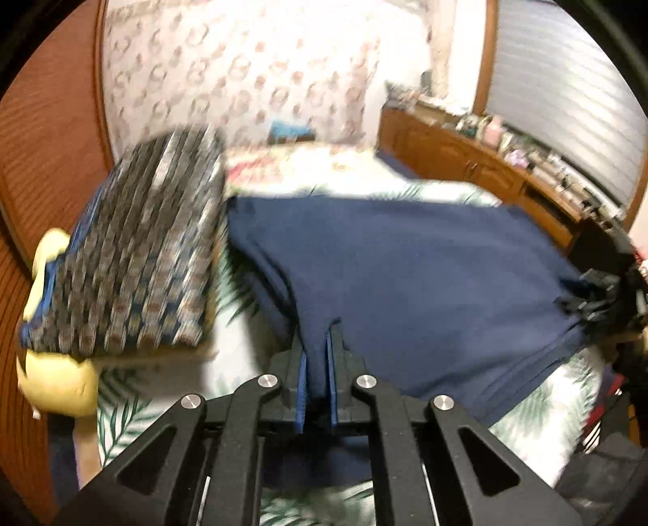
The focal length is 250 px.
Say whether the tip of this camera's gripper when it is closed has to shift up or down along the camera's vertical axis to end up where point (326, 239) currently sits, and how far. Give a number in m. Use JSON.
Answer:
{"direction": "up", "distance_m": 0.065}

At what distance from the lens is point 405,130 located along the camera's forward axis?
170.7 centimetres

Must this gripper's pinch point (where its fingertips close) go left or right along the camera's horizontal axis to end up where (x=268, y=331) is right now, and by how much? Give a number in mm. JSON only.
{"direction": "left", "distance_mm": 36}

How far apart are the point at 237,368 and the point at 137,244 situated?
4.52 inches

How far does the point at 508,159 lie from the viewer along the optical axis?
1.07 m

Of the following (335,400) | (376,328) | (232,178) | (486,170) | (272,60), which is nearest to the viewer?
(335,400)

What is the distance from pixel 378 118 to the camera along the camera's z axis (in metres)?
1.94

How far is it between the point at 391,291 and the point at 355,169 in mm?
1029

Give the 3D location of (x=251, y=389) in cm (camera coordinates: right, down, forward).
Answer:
(-2.1, 3.7, 7.3)

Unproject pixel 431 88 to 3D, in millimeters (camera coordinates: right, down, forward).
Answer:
(986, -1606, 1564)

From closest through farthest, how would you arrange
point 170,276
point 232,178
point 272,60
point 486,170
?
point 170,276
point 232,178
point 486,170
point 272,60

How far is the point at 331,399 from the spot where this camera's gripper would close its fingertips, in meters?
0.06

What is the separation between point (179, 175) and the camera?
211 millimetres

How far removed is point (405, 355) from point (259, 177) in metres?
0.93

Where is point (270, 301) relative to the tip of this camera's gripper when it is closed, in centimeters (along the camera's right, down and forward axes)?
(-3.0, -1.7, 3.0)

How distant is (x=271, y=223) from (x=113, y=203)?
179 millimetres

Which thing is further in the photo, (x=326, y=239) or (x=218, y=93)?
(x=218, y=93)

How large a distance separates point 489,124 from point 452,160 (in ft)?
1.49

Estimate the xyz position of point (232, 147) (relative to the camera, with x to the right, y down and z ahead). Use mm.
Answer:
(-666, -988, 1705)

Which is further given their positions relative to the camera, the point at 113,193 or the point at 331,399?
the point at 113,193

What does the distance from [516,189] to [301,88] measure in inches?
65.09

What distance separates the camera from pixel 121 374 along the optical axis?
0.438 feet

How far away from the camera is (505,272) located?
0.23m

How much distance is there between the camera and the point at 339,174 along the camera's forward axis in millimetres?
1007

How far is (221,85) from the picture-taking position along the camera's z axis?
1.35 metres

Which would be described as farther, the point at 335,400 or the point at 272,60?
the point at 272,60

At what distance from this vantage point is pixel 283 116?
66.23 inches
